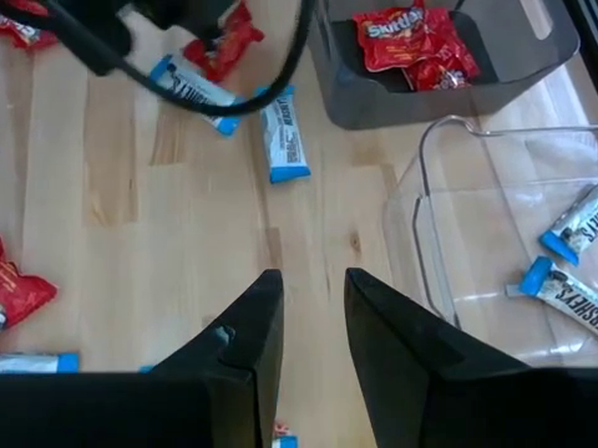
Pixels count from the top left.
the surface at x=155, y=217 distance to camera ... 32.1 cm
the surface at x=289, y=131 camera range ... 33.9 cm
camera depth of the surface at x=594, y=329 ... 32.4 cm
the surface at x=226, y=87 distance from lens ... 36.5 cm
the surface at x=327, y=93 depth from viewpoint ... 35.0 cm
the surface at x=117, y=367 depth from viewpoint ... 28.4 cm
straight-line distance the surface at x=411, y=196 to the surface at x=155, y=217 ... 21.5 cm
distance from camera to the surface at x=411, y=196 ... 35.4 cm
